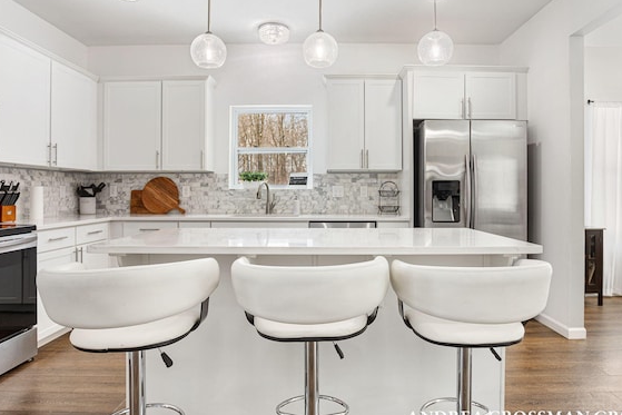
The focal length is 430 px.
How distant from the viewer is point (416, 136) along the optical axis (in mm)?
4174

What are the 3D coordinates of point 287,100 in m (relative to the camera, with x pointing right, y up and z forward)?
(-0.25, 1.15, 4.62)

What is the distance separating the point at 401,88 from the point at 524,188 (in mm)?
1482

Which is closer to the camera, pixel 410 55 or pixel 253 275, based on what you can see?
pixel 253 275

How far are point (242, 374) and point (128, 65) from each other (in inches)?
149

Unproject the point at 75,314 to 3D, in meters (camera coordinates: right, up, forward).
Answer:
(-0.73, -0.33, 1.36)

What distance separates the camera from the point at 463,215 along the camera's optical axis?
3825 mm

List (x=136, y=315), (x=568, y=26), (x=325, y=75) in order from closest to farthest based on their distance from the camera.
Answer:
(x=136, y=315)
(x=568, y=26)
(x=325, y=75)

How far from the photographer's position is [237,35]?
431 cm

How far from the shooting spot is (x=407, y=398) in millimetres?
2118

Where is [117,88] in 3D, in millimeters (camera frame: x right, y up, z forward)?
(-1934, 1191, 4320)

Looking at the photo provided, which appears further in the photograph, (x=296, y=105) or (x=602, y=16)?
(x=296, y=105)

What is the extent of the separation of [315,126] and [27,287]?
9.66ft

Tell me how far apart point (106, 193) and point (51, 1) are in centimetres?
191

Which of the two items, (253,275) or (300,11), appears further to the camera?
(300,11)

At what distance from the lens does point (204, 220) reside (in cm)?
408

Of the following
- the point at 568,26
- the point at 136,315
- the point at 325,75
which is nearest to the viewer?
the point at 136,315

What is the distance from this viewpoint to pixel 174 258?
2.15 m

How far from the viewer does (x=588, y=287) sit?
14.3ft

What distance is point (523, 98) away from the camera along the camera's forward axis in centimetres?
410

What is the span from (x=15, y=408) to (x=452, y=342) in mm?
2301

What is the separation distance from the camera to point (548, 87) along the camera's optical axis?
12.2 ft

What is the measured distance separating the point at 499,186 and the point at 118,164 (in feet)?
11.9
